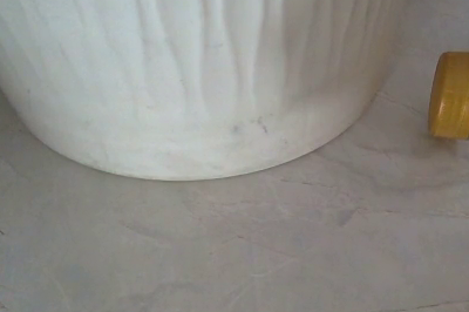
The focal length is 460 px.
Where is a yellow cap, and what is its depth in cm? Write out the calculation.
Pixel: (459, 75)
Opposite edges: (449, 137), (463, 52)
Size in pixels = sqrt((463 - 449)**2 + (137 - 52)**2) = 86 px
Physical size ~ 3.9 cm
Depth = focal length * physical size / size in pixels = 460 * 3.9 / 86 = 20.9 cm
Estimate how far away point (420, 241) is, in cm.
19.5
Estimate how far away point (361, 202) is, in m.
0.208
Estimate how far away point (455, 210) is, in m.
0.206
